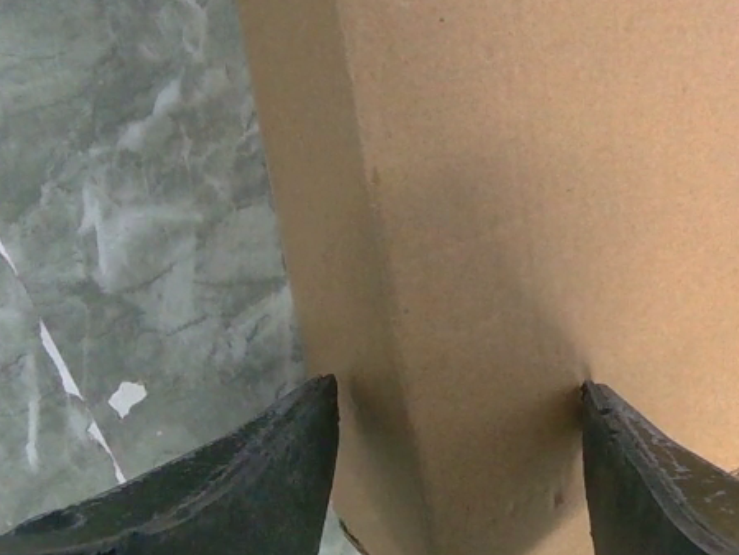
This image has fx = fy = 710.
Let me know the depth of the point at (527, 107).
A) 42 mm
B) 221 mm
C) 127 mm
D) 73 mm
C
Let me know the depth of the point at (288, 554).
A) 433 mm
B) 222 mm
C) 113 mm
C
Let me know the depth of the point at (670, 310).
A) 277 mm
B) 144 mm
B
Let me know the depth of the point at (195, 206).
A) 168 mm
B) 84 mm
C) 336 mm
A
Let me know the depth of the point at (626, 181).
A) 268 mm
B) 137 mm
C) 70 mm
B
